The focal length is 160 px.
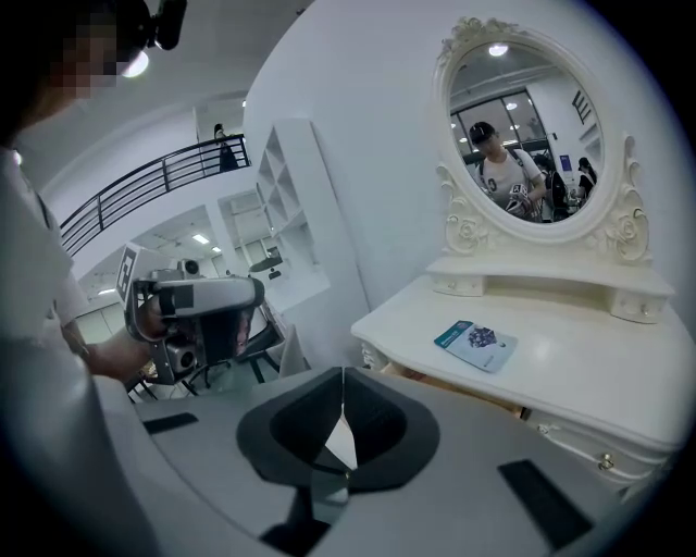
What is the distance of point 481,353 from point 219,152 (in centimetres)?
419.8

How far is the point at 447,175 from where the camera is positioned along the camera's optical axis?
425 millimetres

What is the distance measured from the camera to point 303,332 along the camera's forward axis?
3.173 ft

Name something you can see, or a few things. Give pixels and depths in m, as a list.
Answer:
- packet (476,344): 0.275 m

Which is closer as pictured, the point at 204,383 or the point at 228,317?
the point at 228,317

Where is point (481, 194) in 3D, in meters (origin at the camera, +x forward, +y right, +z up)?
(0.373, 0.411, 0.275)

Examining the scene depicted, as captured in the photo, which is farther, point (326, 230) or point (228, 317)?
point (326, 230)

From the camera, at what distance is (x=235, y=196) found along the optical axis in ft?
7.683

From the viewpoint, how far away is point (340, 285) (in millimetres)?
1089

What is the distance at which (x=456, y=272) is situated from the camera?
0.437m

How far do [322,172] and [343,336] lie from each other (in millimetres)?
1126

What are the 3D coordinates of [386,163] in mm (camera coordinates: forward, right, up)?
(620, 186, 541)

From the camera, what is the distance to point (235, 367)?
173.7 cm

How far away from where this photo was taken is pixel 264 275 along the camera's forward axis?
2.023 m

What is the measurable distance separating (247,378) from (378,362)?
5.563 feet

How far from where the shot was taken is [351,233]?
1044 mm

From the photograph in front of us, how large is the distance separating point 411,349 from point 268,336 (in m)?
2.060

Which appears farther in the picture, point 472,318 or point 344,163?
point 344,163
